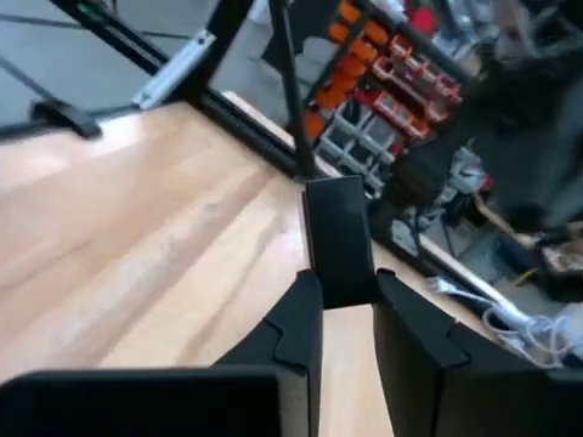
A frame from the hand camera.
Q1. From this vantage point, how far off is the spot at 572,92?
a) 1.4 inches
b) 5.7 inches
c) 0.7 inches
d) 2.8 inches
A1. b)

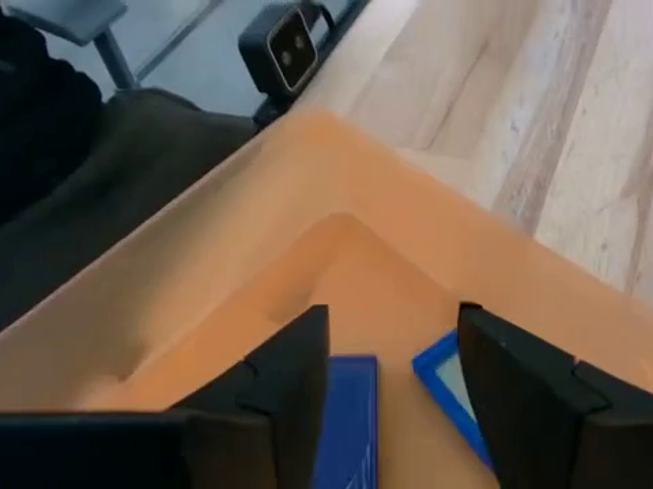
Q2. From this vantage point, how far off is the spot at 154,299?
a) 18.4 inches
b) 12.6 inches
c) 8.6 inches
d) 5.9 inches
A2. c)

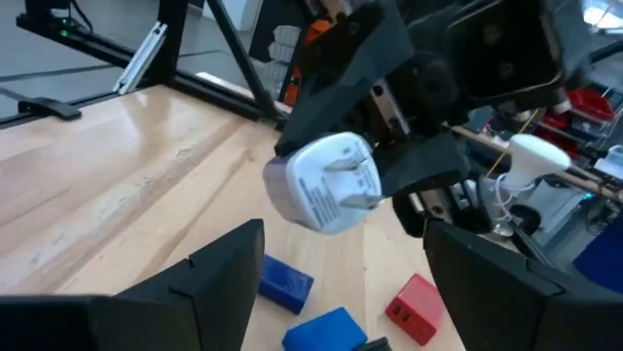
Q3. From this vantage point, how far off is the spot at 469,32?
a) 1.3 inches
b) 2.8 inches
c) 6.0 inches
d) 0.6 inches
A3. c)

